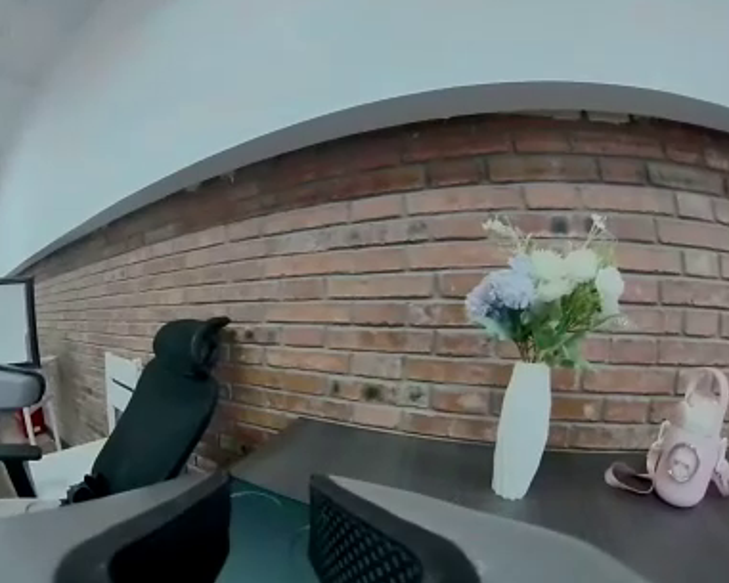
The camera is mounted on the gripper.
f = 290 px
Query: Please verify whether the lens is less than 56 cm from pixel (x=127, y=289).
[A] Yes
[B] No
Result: [B]
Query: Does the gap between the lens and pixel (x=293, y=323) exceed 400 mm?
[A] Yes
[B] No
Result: [A]
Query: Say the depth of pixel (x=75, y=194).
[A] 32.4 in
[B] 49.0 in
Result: [A]
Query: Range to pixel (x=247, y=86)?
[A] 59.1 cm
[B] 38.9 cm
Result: [A]
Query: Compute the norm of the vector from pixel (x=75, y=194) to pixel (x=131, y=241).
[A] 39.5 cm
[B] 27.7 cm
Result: [A]
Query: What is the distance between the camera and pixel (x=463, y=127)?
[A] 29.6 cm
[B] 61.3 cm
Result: [B]
